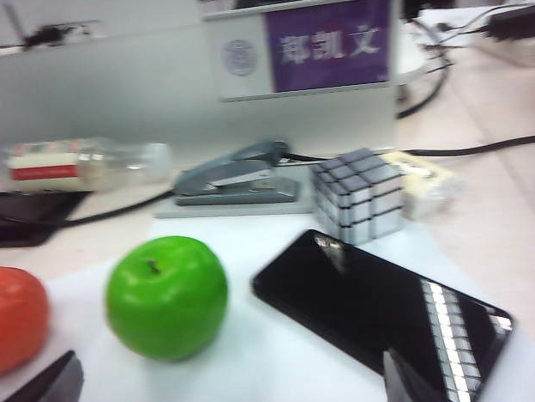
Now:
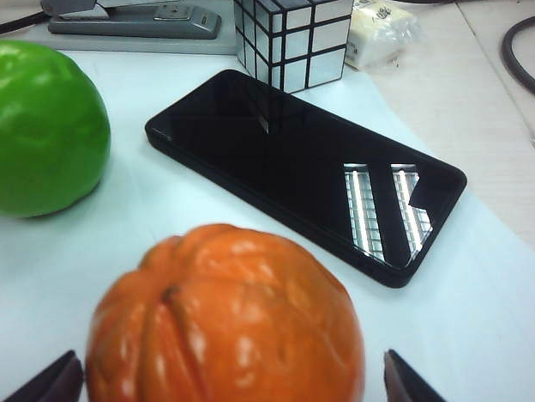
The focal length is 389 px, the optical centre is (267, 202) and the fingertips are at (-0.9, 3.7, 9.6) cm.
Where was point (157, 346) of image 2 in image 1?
out of view
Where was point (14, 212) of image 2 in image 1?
[165, 357]
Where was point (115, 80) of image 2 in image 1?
[224, 240]
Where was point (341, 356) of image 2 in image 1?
out of view
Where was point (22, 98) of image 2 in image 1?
[182, 280]
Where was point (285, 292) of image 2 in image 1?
out of view
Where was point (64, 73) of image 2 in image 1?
[205, 258]
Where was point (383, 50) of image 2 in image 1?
[433, 205]
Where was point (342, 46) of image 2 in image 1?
[397, 208]
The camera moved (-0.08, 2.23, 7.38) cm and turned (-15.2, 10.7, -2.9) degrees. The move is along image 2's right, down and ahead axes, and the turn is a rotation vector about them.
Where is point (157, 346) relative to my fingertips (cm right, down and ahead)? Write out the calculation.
In image 1: out of view, so can't triangulate
Depth ≈ 8.0 cm
Right of the camera = (x − centre x) × depth / focal length = (157 − 267) × 8.0 / 389 = -2.3 cm
Down from the camera = (y − centre y) × depth / focal length = (346 − 202) × 8.0 / 389 = 3.0 cm
From the fingertips = (right, down, depth) − fingertips = (-2.3, 3.0, 8.0) − (-0.9, 3.7, 9.6) = (-1.4, -0.7, -1.6) cm
Would closing now pinch that exact spot? maybe
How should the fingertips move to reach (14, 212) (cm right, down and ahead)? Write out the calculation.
In image 1: (165, 357)
Lens distortion: small
Corrected for the turn = (165, 357) rotated by (15.2, -10.7, 2.9) degrees = (87, 246)
Shift in x = 87 − 14 = 73 px
Pixels from centre = 87 − 267 = -180 px
Depth = (focal length × move right − pixels from centre × move ahead) / shift = (389 × (-0.08) − (-180) × 7.38) / 73 = (-31.12 − (-1328.4)) / 73 = 1297.28 / 73 = 17.8 cm
Right of the camera = (x − centre x) × depth / focal length = (14 − 267) × 17.8 / 389 = -11.6 cm
Down from the camera = (y − centre y) × depth / focal length = (212 − 202) × 17.8 / 389 = 0.5 cm
From the fingertips = (right, down, depth) − fingertips = (-11.6, 0.5, 17.8) − (-0.9, 3.7, 9.6) = (-10.7, -3.2, 8.2) cm
Would closing now pinch that exact spot? no
